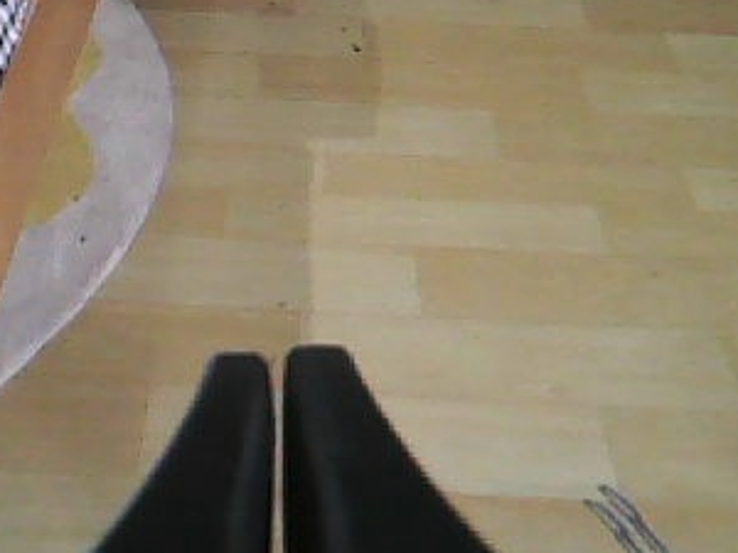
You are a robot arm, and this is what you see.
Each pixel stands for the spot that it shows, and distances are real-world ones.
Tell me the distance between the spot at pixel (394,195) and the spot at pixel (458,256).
0.14 meters or so.
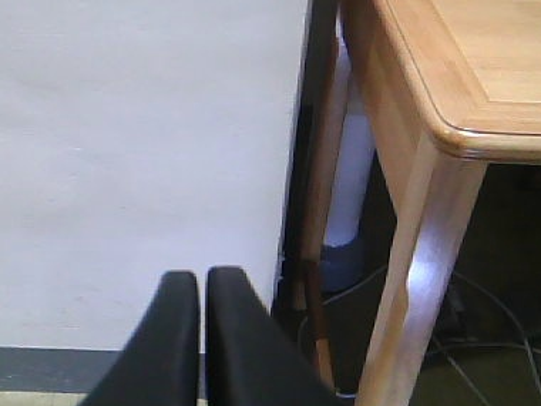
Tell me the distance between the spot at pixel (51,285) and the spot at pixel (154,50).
0.42 meters or so.
